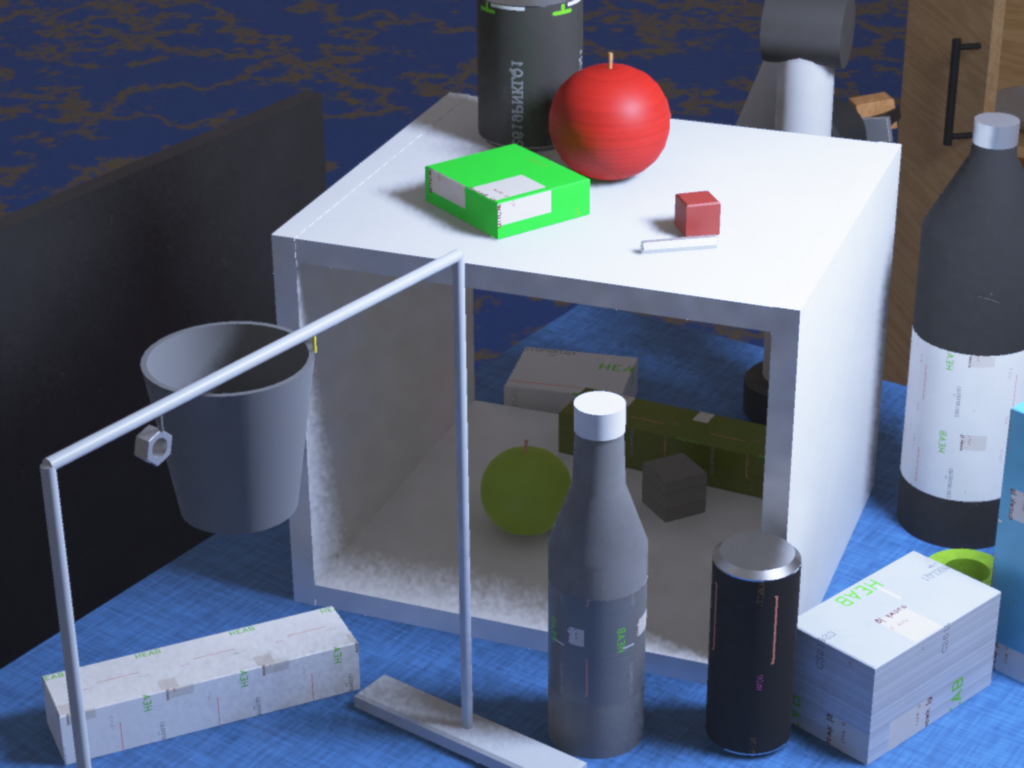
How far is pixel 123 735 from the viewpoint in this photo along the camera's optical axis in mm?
1290

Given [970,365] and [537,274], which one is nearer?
[537,274]

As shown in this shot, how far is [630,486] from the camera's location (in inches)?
61.32

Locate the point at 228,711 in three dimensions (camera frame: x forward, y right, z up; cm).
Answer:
(131.6, -17.9, -20.7)

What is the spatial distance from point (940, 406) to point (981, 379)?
0.04 meters

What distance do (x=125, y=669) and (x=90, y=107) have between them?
3457 mm

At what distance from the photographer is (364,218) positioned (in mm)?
1351

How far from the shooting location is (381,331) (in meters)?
1.48

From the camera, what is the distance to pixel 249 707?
132.1 cm

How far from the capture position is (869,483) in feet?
5.14

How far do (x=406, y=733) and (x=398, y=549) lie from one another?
198 millimetres

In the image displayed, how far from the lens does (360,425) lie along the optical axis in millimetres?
1470

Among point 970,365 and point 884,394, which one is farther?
point 884,394

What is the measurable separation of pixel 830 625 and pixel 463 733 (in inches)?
9.30

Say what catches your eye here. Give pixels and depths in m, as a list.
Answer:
- bottle [597, 594]: 1.231 m
- block [674, 487]: 1.498 m

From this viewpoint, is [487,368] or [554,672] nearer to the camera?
[554,672]

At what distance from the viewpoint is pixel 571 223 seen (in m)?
1.34

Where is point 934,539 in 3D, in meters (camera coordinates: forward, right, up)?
(1.508, 0.306, -0.113)
